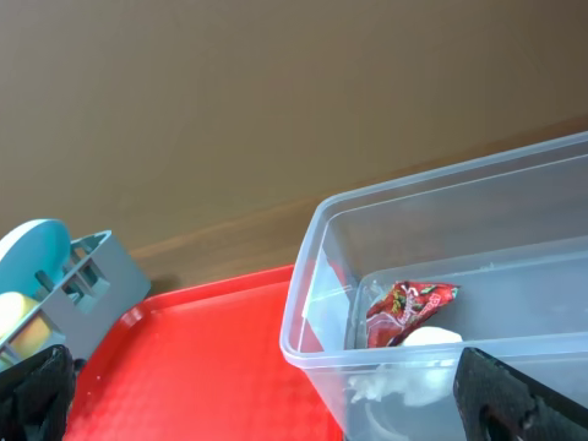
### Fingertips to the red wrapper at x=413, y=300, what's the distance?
The fingertips are 273 mm from the red wrapper at x=413, y=300.

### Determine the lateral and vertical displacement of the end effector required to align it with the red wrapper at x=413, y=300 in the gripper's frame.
To center the red wrapper at x=413, y=300 on the tool axis, the gripper moves 124 mm right and 131 mm down.

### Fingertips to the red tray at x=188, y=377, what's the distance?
The fingertips are 334 mm from the red tray at x=188, y=377.

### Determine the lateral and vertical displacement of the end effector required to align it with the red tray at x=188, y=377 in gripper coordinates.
The sideways and vertical offset from the gripper's axis to the red tray at x=188, y=377 is 78 mm left and 237 mm down.

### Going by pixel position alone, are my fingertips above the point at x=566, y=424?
Yes.

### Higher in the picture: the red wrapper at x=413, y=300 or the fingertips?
The red wrapper at x=413, y=300 is higher in the picture.

